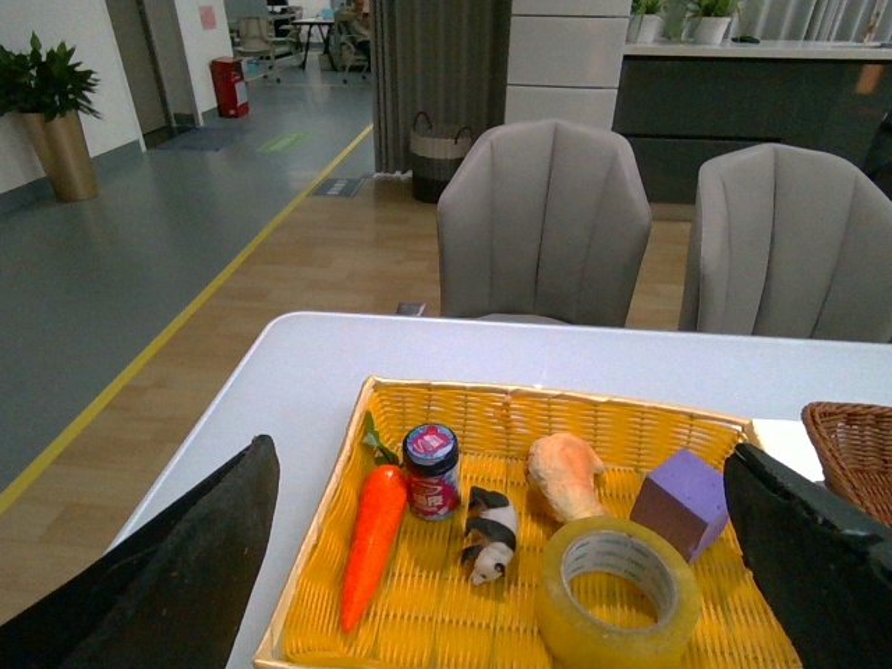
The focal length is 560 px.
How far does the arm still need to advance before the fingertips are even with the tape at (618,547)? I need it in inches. 8.3 in
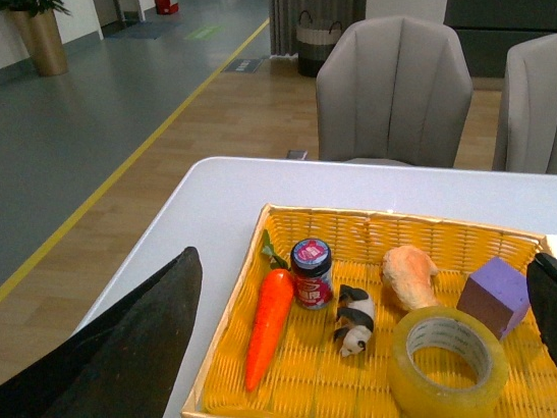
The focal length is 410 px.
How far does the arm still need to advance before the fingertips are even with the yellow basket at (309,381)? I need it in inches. 6.9 in
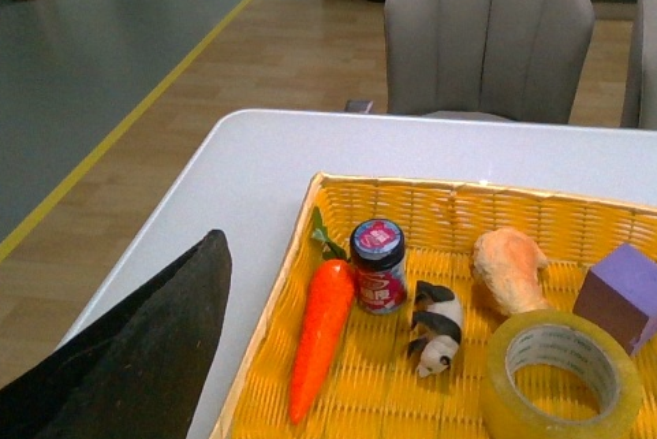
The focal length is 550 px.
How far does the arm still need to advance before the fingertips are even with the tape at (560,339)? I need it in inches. 8.4 in
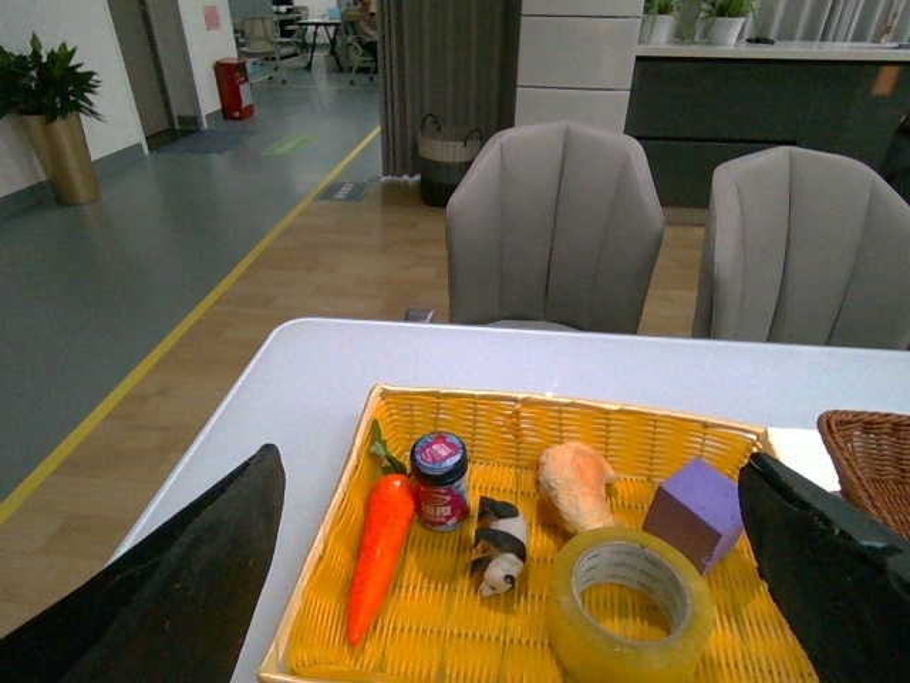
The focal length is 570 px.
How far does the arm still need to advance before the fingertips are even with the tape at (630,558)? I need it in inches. 8.3 in
